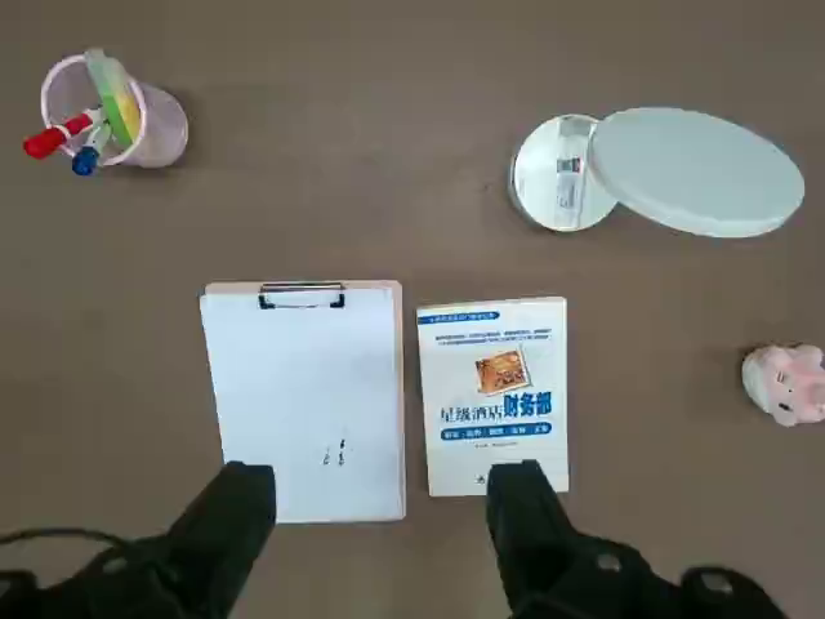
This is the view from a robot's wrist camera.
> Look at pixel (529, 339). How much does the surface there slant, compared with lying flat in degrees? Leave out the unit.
2
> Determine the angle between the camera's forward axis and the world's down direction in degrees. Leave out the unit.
13
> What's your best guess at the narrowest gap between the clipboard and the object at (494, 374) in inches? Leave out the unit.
0.8
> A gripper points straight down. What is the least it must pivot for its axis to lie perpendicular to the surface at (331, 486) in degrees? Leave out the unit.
1
